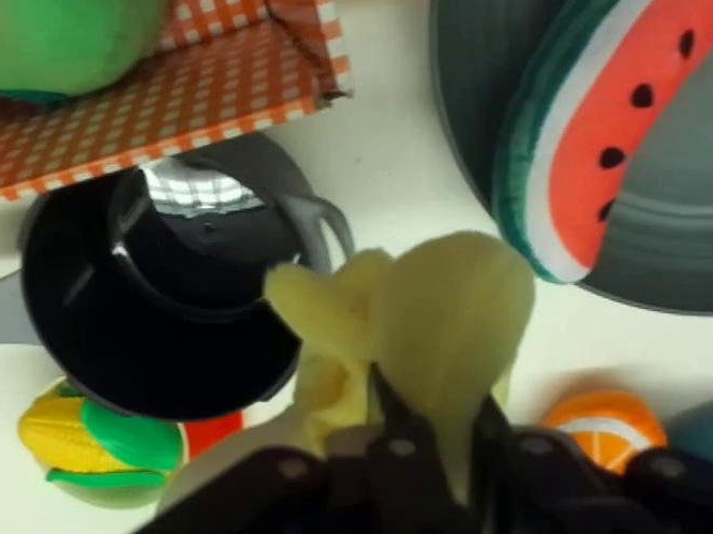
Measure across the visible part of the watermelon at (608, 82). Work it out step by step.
Actual size ≈ 4.9 cm
Opposite edges: (543, 40), (658, 114)
Size in the image = sqrt((658 - 543)^2 + (114 - 40)^2) = 137 px
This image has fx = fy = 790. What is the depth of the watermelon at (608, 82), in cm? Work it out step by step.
Distance = focal length * actual size / size in the image = 790 * 4.9 / 137 = 28.3 cm
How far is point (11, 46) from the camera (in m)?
0.285
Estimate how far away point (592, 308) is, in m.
0.380
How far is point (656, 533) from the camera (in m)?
0.098
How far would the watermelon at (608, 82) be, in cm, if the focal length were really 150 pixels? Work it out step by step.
Distance = focal length * actual size / size in the image = 150 * 4.9 / 137 = 5.4 cm
